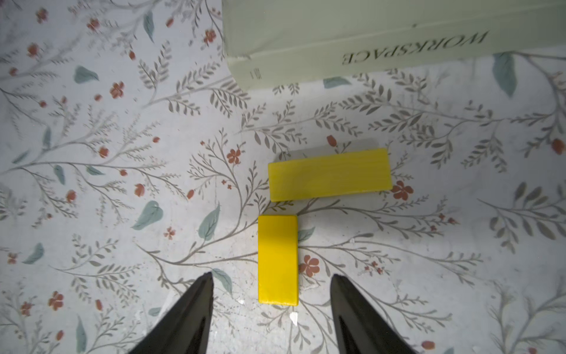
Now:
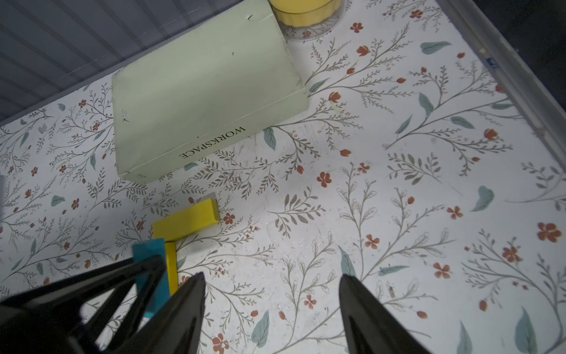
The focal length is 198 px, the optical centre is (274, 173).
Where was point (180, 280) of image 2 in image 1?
[302, 261]
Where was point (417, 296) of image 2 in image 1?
out of view
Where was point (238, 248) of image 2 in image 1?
[413, 242]
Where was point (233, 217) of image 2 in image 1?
[409, 190]
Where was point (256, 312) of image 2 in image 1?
[432, 345]
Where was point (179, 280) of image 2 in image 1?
[300, 260]
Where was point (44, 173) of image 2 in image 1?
[60, 23]
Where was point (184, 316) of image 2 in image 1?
on the gripper
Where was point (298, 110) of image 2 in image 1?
out of view
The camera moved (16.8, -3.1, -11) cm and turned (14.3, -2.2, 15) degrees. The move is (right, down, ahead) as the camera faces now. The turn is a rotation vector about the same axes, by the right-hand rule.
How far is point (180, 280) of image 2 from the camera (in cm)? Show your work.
Match in image 1: (302, 261)
Lens distortion: small, but non-square pixels can throw off triangulation
Estimated depth ≈ 24.9 cm
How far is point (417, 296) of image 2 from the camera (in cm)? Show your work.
Match in image 1: out of view, so can't triangulate
Estimated depth ≈ 18.8 cm
